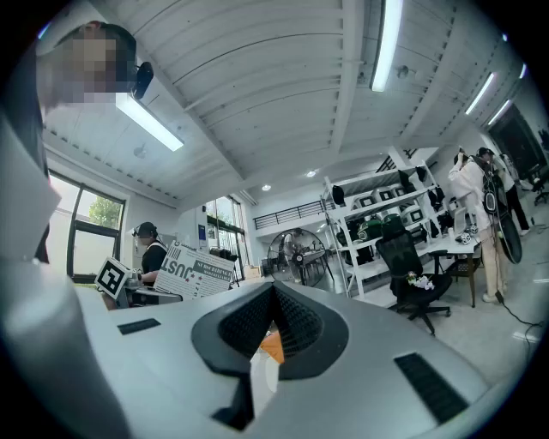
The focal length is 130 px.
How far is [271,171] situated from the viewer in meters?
2.505

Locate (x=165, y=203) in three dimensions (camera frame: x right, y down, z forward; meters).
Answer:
(-2.465, -0.327, 2.445)

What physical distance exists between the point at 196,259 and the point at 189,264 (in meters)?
0.021

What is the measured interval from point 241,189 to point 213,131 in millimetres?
1358

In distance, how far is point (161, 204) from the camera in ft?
7.922

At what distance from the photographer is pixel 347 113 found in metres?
1.405

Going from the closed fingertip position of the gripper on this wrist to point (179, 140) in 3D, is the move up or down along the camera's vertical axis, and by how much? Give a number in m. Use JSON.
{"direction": "up", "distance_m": 0.977}

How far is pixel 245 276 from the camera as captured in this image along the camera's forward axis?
5653 millimetres

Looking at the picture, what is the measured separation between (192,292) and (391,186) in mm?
2495

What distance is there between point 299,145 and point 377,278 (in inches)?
110.56

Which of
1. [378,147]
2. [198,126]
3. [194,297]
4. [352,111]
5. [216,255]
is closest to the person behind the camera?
[194,297]

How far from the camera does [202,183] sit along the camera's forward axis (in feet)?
8.516

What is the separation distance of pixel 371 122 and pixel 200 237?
194.26 inches

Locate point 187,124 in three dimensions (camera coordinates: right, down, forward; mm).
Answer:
(-1126, -1227, 1296)

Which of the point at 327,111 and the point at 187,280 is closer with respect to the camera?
the point at 187,280

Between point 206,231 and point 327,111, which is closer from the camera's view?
point 327,111

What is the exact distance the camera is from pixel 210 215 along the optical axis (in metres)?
4.633

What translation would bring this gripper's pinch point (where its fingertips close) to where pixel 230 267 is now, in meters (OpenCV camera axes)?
(-0.107, 0.081, 0.218)

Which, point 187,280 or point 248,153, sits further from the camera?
point 248,153

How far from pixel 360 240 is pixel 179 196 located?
3.787 metres

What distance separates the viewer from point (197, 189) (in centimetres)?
272.6

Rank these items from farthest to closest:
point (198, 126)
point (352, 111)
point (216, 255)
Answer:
point (216, 255)
point (352, 111)
point (198, 126)

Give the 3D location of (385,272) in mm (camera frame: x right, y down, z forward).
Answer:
(2125, 1028, 1881)

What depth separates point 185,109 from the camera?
1028 millimetres

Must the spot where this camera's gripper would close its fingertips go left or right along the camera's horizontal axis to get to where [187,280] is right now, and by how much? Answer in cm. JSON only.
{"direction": "left", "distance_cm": 19.4}

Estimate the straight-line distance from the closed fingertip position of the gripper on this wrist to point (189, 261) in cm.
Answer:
26.6

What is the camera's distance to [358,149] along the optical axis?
2.218 meters
